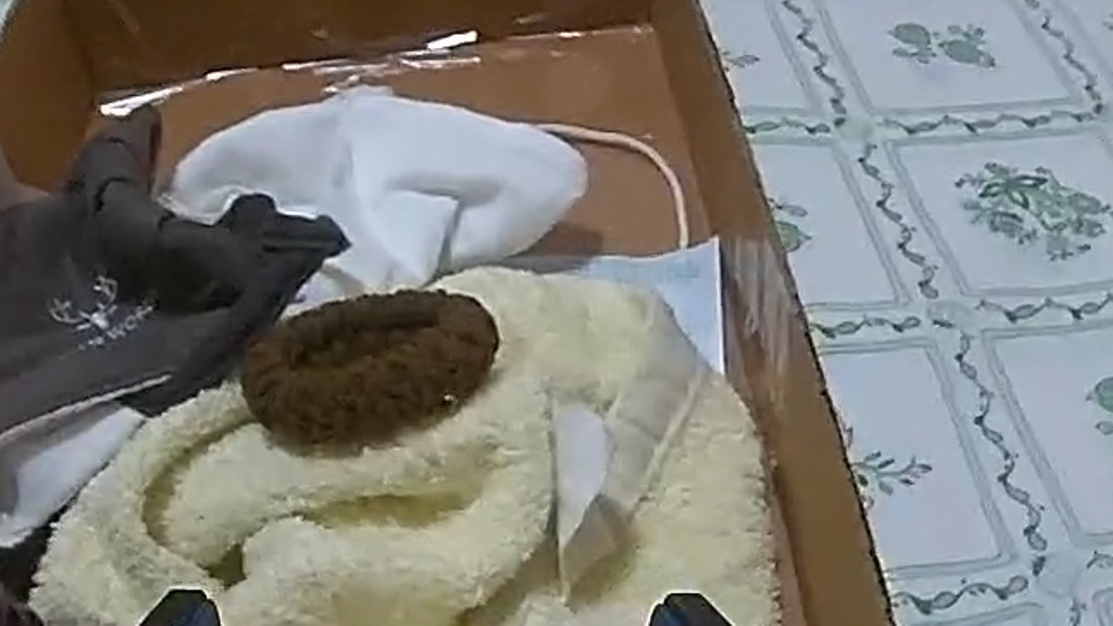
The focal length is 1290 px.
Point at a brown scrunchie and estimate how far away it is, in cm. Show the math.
Location: (346, 375)
Edges: (248, 408), (496, 325)
Size in the image = √((496 − 248)² + (408 − 325)²) = 262 px
Real size ≈ 5.5 cm
Depth = focal length × real size ÷ size in the image = 1290 × 5.5 ÷ 262 = 27.1 cm
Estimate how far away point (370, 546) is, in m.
0.246
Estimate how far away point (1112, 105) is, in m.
0.406
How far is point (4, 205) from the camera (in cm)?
34.0
